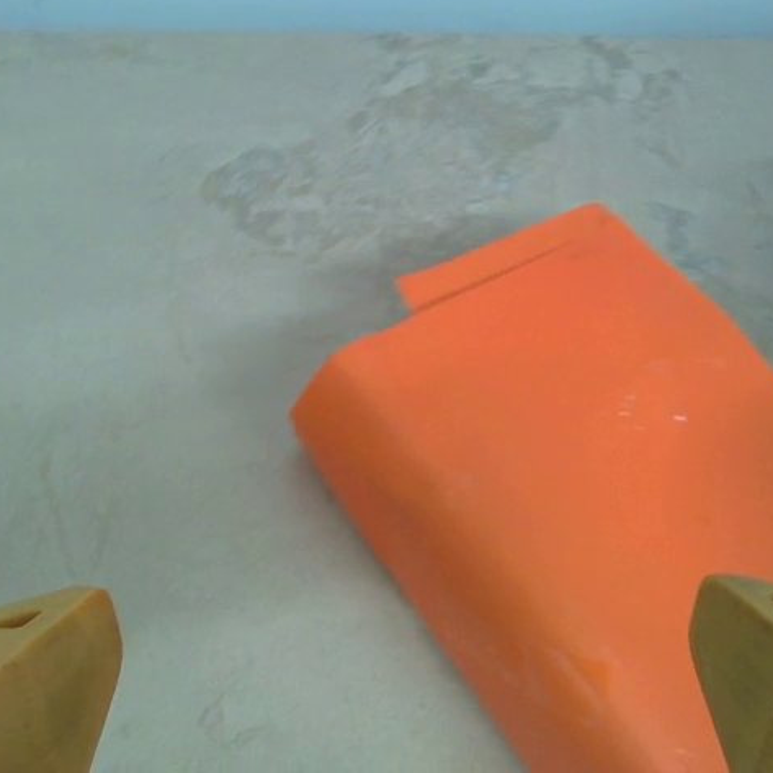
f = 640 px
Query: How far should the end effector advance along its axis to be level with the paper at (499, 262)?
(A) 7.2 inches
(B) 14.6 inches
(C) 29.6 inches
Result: A
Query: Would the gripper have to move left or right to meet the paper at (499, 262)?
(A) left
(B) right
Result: B
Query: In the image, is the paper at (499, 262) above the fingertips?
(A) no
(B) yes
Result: B
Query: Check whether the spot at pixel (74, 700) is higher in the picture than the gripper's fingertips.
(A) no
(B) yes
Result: A
